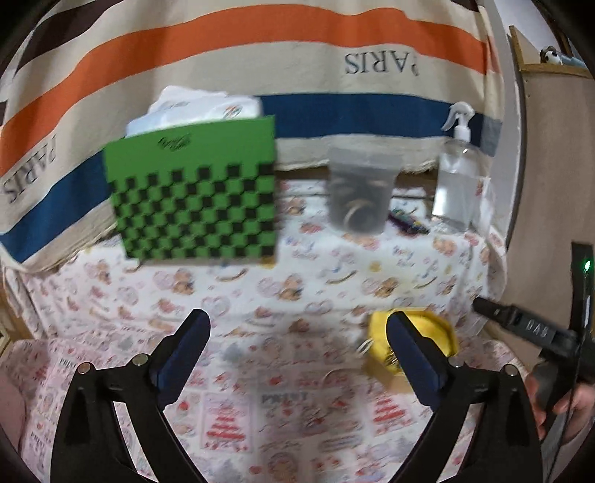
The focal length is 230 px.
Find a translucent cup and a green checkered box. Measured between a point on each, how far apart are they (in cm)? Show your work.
Translucent cup: pixel (359, 193), depth ≈ 25.4 cm
Green checkered box: pixel (193, 193), depth ≈ 18.7 cm
Offset across the image ≈ 16.6 cm
Depth offset = 25.4 - 18.7 = 6.7 cm
Straight-line distance = sqrt(offset across the image^2 + depth offset^2) = sqrt(16.6^2 + 6.7^2) = 17.9 cm
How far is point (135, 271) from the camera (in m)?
0.24
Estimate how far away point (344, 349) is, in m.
0.28
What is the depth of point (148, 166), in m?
0.17
